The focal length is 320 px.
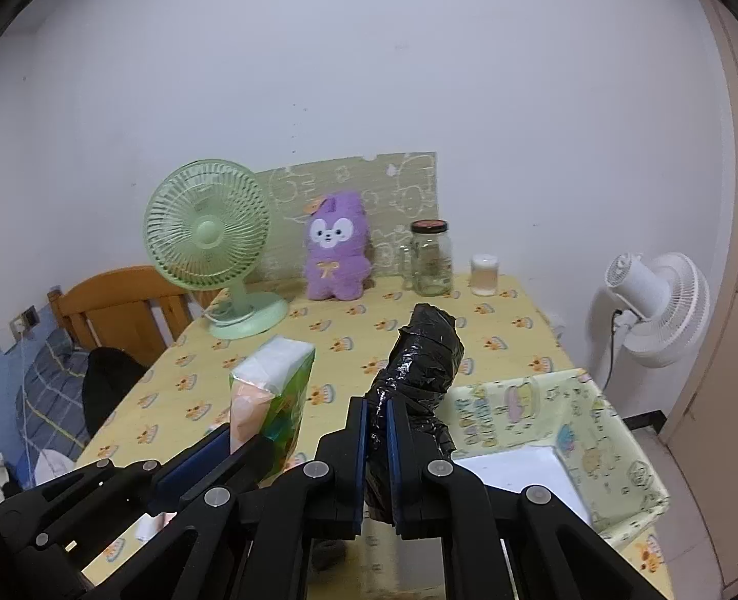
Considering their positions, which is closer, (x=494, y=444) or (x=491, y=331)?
(x=494, y=444)

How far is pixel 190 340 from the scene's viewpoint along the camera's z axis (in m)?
0.56

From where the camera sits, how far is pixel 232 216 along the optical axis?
443mm

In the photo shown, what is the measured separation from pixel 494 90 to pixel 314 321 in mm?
607

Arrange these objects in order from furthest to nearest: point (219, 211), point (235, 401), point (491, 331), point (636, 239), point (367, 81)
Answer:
point (636, 239), point (367, 81), point (491, 331), point (219, 211), point (235, 401)

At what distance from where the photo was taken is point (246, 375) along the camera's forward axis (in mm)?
116

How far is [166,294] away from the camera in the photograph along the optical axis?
768 millimetres

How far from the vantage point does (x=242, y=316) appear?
0.57 meters

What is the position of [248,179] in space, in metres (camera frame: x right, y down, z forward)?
(-0.185, -0.188, 0.439)

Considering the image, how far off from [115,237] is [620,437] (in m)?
1.16

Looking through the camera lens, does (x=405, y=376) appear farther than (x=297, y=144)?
No

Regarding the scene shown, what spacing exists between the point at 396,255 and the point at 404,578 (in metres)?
0.62

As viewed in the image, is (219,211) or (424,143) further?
(424,143)

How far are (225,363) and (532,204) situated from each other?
69.6 centimetres

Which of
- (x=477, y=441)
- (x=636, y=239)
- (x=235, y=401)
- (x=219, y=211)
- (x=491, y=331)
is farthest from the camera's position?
(x=636, y=239)

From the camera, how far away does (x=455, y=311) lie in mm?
547

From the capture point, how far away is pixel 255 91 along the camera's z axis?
0.56 metres

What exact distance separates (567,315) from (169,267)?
0.90 metres

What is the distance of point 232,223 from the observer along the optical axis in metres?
0.45

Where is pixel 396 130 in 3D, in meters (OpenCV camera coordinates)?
(0.056, -0.355, 0.592)

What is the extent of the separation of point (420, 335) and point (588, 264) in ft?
2.46

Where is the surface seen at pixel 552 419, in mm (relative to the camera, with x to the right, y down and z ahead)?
(166, 105, 236)

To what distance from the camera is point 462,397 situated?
234mm
